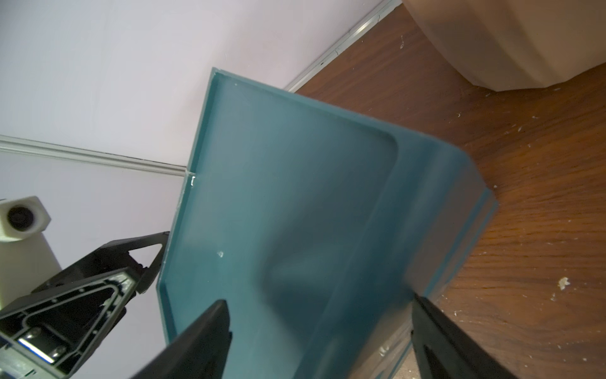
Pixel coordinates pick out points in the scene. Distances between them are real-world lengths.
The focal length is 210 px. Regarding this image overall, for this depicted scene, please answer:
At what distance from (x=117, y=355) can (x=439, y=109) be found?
95.3cm

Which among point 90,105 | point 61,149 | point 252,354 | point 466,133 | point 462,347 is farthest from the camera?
point 61,149

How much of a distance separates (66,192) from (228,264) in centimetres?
78.4

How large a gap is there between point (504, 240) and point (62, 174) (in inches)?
38.29

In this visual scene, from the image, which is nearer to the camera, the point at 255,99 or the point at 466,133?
the point at 255,99

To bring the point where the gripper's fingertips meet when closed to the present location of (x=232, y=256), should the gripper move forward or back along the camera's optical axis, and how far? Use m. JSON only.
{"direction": "forward", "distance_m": 0.039}

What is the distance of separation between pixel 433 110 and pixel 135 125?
65.3cm

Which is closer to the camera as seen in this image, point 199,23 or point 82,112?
point 199,23

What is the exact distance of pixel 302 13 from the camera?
32.1 centimetres

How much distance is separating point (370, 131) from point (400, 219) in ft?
0.098

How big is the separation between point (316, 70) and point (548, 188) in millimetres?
376

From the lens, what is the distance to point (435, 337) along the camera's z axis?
74 millimetres

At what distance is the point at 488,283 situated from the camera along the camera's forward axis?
0.693 ft

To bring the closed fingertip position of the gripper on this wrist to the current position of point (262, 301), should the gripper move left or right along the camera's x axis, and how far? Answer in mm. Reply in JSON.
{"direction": "left", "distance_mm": 26}

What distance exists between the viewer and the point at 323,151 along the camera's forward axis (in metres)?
0.089

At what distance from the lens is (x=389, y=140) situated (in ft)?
0.236

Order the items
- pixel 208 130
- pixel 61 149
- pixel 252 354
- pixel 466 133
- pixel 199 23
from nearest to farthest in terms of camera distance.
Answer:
1. pixel 252 354
2. pixel 208 130
3. pixel 466 133
4. pixel 199 23
5. pixel 61 149

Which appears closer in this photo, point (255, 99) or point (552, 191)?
point (255, 99)

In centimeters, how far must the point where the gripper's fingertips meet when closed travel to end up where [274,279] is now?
2.5

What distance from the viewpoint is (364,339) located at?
0.076 m

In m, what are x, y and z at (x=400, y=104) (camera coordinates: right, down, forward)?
(0.128, -0.112, 0.297)

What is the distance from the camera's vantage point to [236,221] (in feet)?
0.439

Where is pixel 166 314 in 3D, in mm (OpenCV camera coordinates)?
(-134, 109, 199)

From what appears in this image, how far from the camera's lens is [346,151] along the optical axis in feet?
0.268

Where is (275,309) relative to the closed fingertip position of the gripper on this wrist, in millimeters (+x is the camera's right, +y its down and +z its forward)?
(-18, 6, 13)

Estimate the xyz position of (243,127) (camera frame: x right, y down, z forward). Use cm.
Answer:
(-4.1, -3.7, 13.4)

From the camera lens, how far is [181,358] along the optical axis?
0.061 metres
